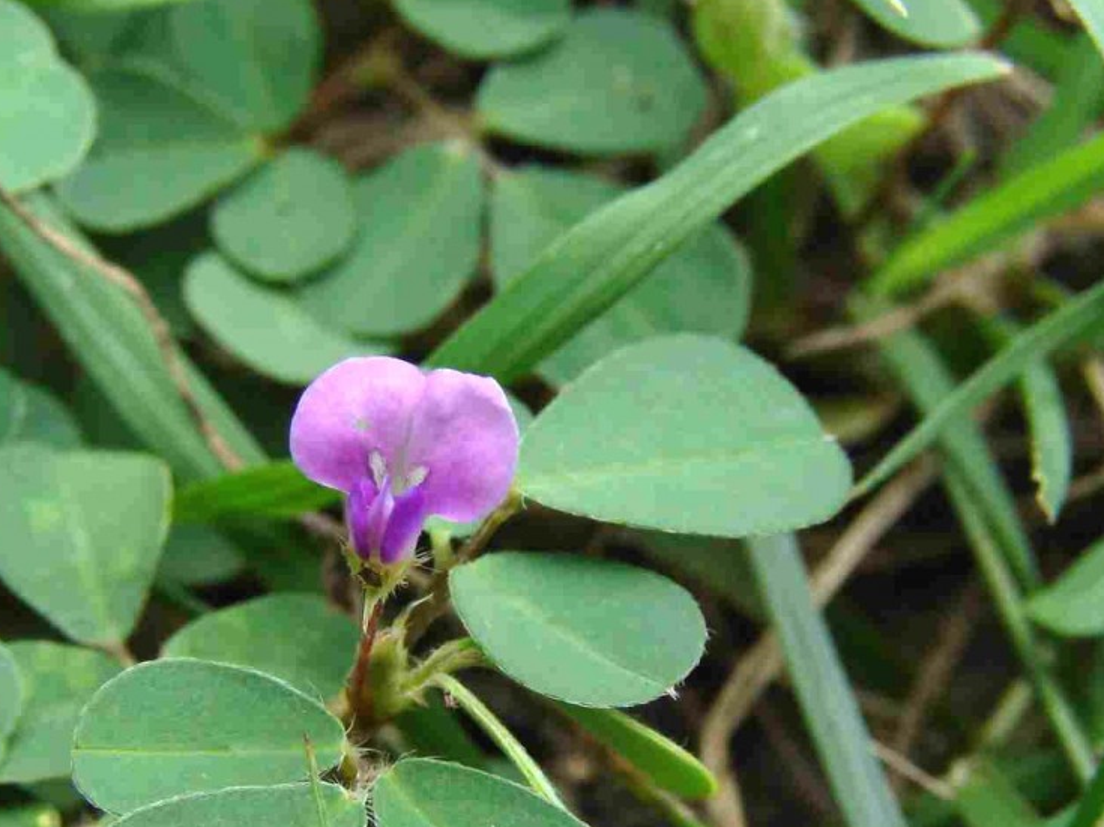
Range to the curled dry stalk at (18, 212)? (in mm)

85 mm.

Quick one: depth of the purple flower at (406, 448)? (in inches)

2.8 in.

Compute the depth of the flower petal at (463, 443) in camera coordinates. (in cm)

7.0 cm.

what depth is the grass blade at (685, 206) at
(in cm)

8.3 cm.

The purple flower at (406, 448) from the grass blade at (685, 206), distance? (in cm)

1.8 cm.

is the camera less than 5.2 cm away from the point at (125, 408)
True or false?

False.

